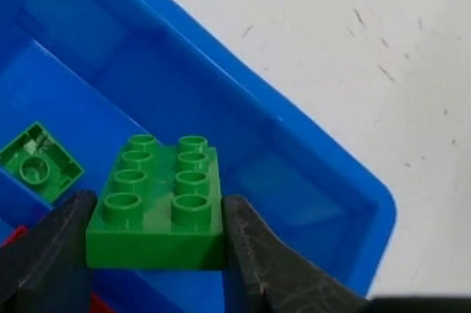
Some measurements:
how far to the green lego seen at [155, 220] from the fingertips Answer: It measures 0.6 inches.
